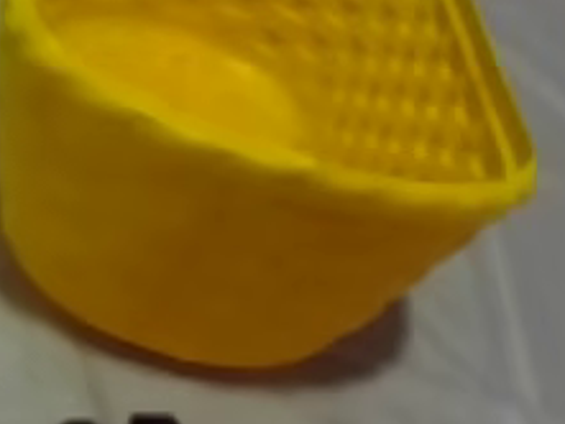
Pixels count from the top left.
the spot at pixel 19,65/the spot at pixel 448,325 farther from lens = spot at pixel 448,325
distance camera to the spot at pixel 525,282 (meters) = 0.454
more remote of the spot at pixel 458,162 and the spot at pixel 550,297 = spot at pixel 550,297
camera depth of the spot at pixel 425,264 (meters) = 0.314
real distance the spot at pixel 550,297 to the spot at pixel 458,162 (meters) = 0.129
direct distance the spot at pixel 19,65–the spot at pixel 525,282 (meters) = 0.277
